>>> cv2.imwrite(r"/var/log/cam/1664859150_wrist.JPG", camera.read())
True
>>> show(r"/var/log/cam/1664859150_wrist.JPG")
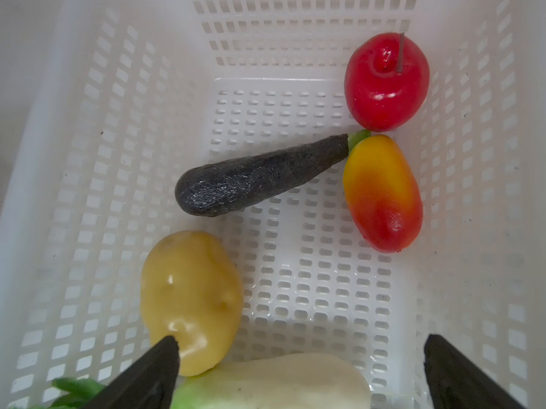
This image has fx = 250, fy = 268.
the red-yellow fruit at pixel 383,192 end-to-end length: 9 cm
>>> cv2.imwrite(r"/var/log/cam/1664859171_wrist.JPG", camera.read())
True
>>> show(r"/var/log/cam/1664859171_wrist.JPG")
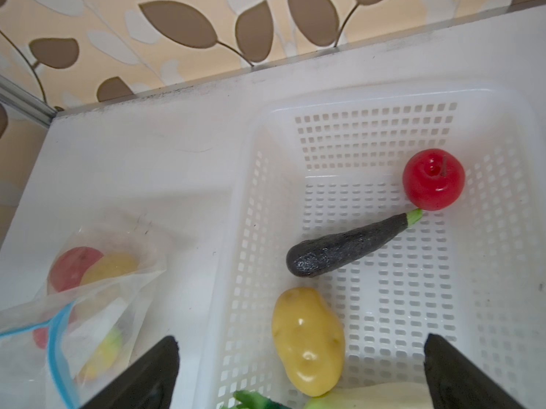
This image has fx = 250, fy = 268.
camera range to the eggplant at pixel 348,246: 27 cm
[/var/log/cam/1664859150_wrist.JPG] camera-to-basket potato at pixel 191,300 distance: 16 cm
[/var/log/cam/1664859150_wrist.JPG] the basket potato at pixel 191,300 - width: 7 cm
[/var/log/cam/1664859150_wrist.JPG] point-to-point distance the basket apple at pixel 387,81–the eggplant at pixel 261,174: 11 cm
